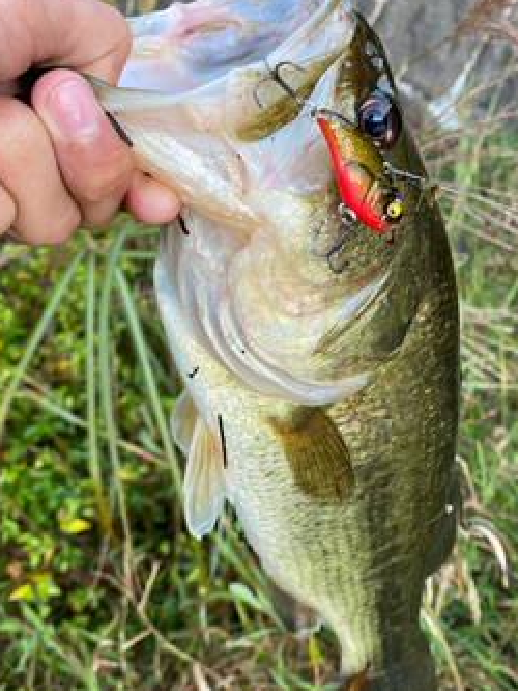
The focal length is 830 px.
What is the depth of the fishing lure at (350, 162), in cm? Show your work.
Opposite edges: (266, 59), (340, 273)
True size ≈ 5.5 cm
Size in the image = √((340 − 266)² + (273 − 59)²) = 226 px
Distance = focal length × true size / size in the image = 830 × 5.5 / 226 = 20.2 cm
